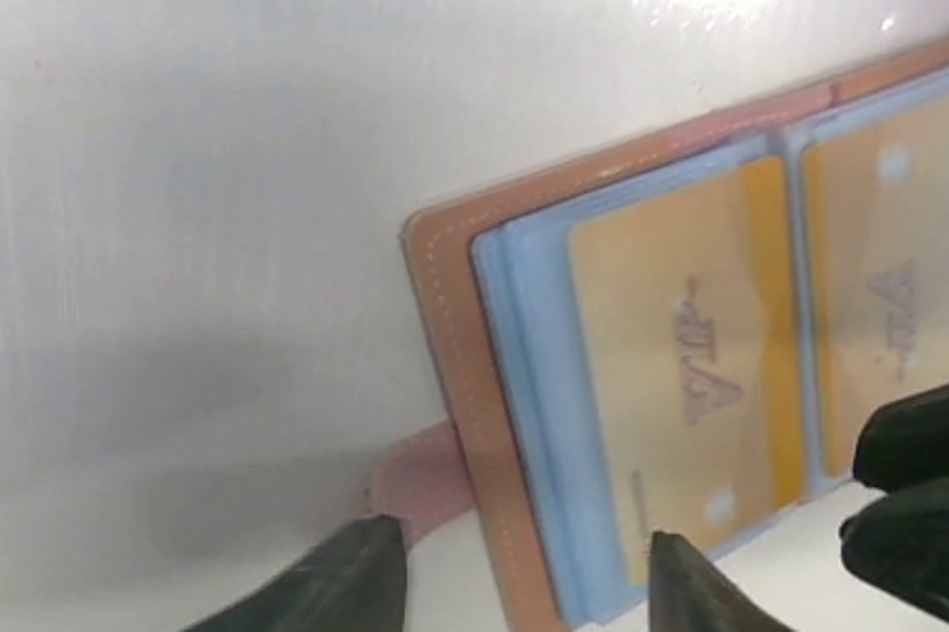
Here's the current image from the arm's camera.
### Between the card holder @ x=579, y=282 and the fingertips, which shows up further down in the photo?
the fingertips

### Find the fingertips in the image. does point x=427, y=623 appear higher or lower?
lower

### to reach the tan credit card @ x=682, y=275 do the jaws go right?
yes

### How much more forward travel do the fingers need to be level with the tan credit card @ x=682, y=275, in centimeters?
7.5 centimeters

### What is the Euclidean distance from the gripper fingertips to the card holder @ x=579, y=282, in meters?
0.065 meters

